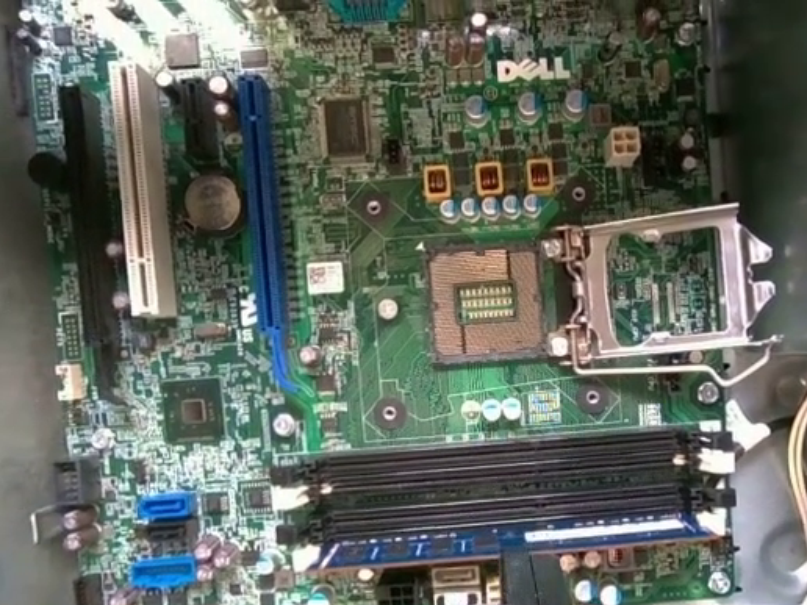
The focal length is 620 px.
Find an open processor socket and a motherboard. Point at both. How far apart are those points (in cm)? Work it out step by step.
Open processor socket: pixel (487, 302), depth: about 22.6 cm
Motherboard: pixel (376, 352), depth: about 22.7 cm
Gap across the image: about 4.5 cm
Depth gap = 22.7 - 22.6 = 0.1 cm
Total distance = sqrt(gap across the image^2 + depth gap^2) = sqrt(4.5^2 + 0.1^2) = 4.5 cm
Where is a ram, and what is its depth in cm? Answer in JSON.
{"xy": [454, 549], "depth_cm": 20.9}
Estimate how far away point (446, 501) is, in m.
0.225
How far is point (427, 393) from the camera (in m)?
0.228
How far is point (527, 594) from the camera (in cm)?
13.8
